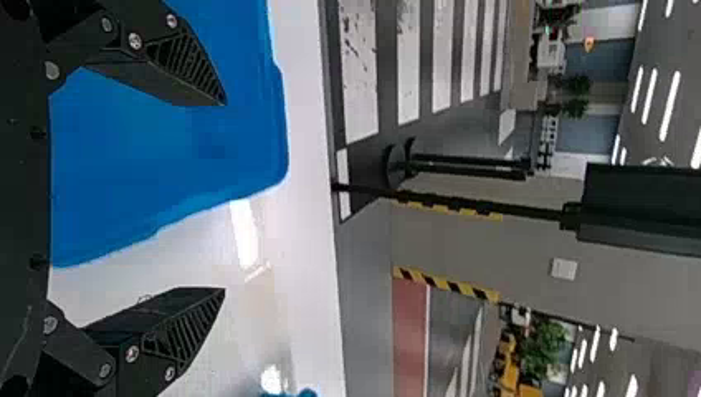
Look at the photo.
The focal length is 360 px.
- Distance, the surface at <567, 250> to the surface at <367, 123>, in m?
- ~1.43 m
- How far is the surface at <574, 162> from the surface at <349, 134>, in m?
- Estimated: 10.39 m.
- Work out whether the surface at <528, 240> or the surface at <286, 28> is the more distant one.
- the surface at <528, 240>
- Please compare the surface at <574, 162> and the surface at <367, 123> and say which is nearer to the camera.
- The surface at <367, 123> is closest.
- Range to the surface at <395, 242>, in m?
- 2.77 m or so.
